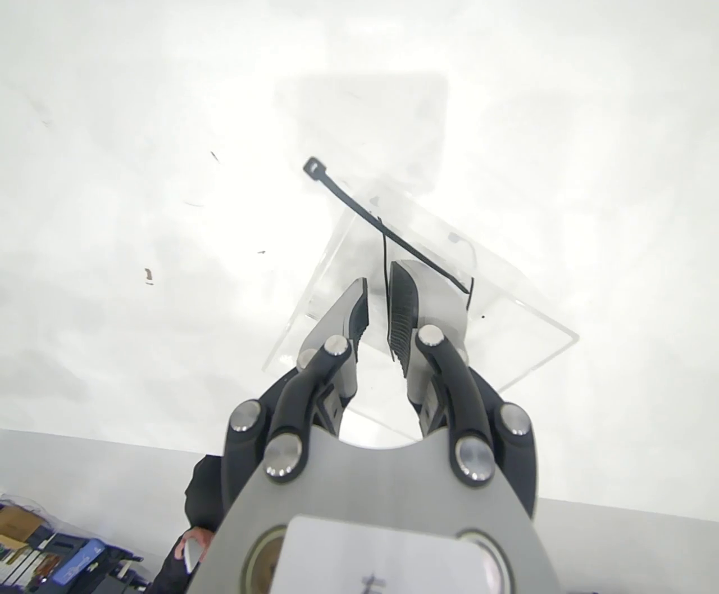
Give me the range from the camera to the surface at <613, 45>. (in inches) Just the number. 3.2
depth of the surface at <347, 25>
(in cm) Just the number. 8.7
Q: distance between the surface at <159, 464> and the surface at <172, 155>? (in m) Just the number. 2.665
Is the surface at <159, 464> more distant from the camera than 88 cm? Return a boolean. True
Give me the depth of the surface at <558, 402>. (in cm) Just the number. 16.6
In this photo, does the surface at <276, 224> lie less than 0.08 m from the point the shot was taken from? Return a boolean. False
